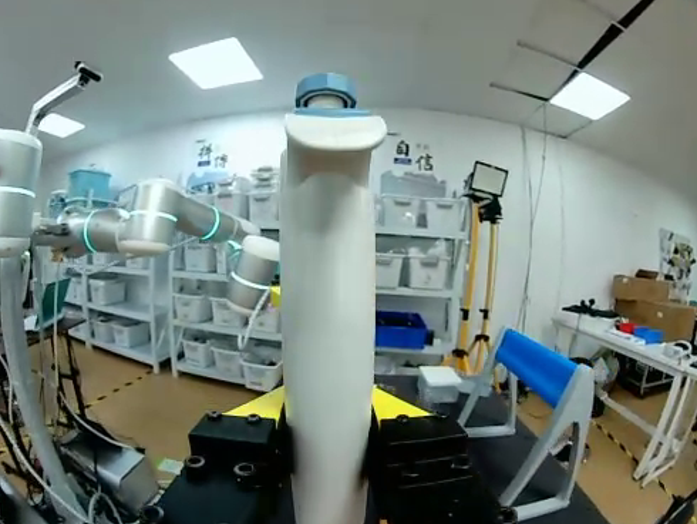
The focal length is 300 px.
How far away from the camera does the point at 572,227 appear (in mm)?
2479

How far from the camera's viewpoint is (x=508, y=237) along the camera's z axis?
8.293 ft

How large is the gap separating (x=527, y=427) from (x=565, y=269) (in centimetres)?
263.7

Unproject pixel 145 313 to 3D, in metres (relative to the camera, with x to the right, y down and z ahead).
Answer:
(-1.880, 0.461, 2.303)

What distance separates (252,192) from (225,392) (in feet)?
5.287

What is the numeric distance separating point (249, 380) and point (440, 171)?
240.5 cm

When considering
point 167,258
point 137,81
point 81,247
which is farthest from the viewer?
point 167,258

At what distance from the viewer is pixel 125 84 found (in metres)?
1.807

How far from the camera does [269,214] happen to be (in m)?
2.169

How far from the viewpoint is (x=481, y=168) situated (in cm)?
174.7

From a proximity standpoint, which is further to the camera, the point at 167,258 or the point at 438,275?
the point at 167,258

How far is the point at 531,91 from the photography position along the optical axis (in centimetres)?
187.8

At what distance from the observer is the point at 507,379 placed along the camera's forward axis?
2.480m

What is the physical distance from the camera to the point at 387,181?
102.83 inches

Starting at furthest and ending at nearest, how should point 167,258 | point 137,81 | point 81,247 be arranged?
point 167,258, point 137,81, point 81,247

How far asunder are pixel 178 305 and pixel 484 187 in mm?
2523

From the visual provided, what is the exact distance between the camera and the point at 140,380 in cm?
200.1

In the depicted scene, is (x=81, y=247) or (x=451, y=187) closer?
(x=81, y=247)

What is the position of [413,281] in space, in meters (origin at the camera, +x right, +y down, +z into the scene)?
(0.449, 0.129, 2.049)

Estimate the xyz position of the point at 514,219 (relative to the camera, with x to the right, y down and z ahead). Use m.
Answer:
(1.571, -0.414, 2.522)

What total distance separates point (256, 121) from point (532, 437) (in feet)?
10.480

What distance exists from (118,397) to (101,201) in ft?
7.457

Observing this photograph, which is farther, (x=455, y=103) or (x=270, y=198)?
(x=455, y=103)
